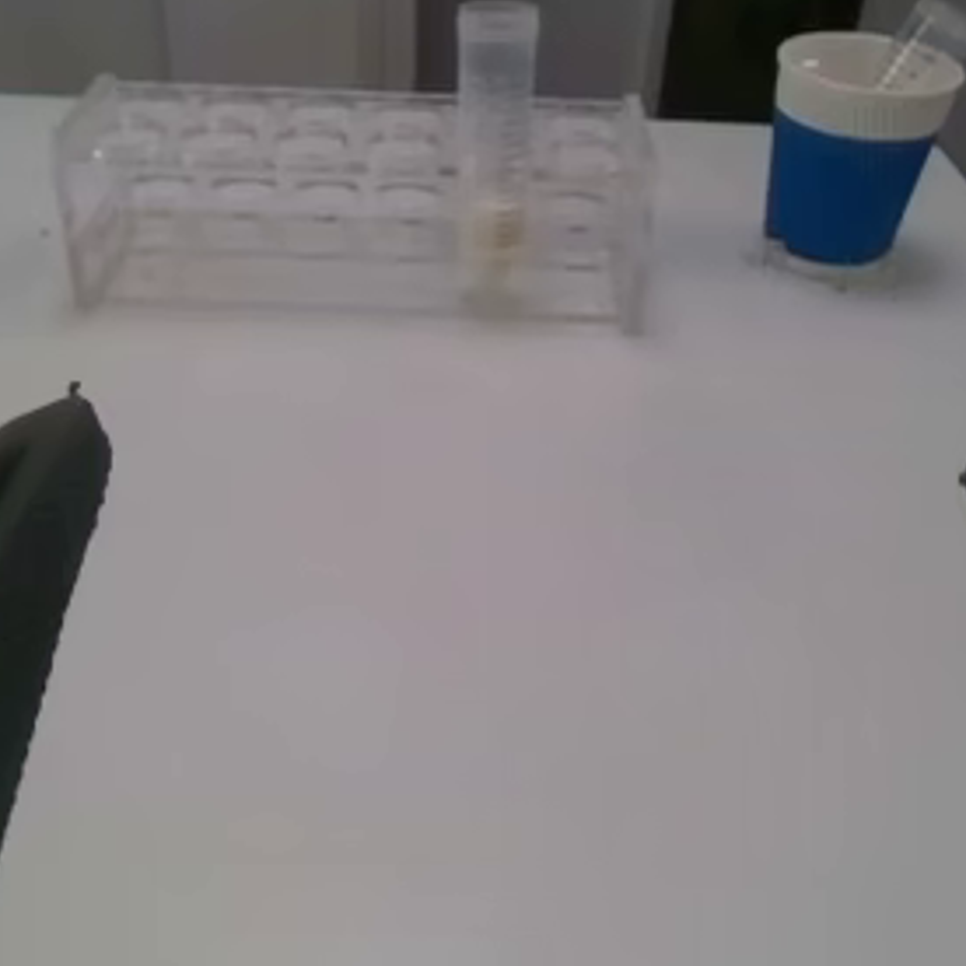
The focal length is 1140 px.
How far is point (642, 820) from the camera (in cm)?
29.4
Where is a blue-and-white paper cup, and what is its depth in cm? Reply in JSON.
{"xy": [852, 131], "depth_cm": 47.3}
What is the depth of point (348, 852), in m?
0.285
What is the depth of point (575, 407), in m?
0.435
